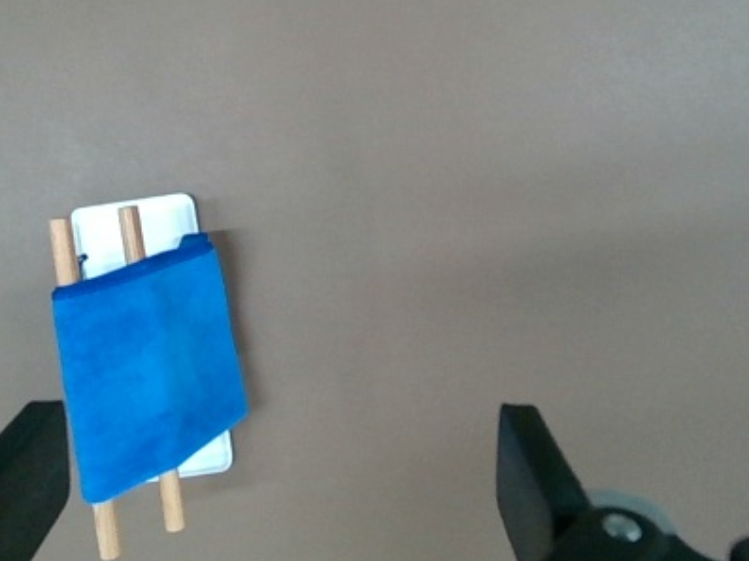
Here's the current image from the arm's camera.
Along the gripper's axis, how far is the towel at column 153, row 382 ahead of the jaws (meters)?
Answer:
Around 0.349m.
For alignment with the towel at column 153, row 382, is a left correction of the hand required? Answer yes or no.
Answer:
Yes.
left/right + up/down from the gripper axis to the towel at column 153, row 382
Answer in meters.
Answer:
Left: 0.115m, then down: 0.119m.
